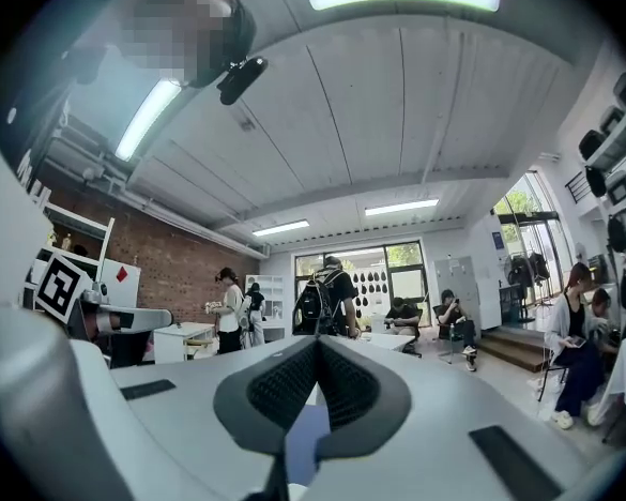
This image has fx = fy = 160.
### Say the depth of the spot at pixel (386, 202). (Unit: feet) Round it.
I'd estimate 10 ft.

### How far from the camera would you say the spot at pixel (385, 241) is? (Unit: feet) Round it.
Approximately 14 ft.

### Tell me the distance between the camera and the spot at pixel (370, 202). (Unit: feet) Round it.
10 ft.

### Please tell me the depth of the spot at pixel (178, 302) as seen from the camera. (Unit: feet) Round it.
8 ft.

